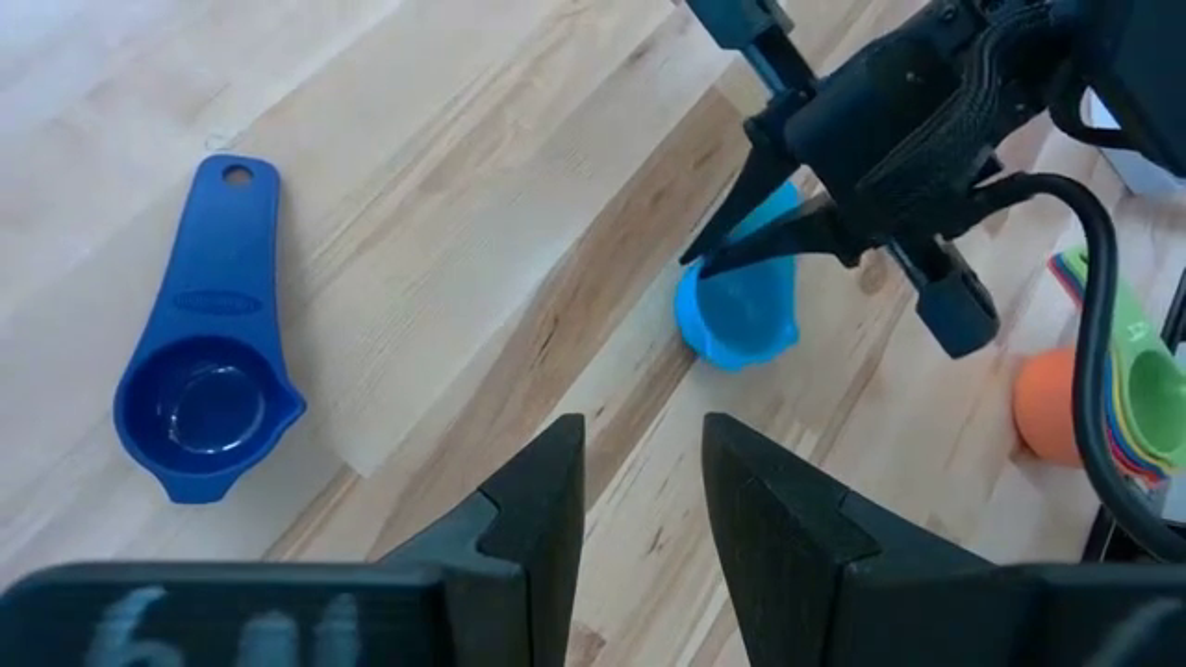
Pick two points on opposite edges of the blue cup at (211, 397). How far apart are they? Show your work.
True span: about 11.5 cm
Edge pixels: (174, 501), (279, 211)
Apparent span = sqrt((279 - 174)^2 + (501 - 211)^2) = 308 px
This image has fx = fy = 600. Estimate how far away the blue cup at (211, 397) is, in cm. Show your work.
Depth = focal length * true span / apparent span = 600 * 11.5 / 308 = 22.4 cm
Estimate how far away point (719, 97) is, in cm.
34.5
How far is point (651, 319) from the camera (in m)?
0.31
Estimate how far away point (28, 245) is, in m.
0.22
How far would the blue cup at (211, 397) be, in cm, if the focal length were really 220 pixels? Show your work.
Depth = focal length * true span / apparent span = 220 * 11.5 / 308 = 8.2 cm
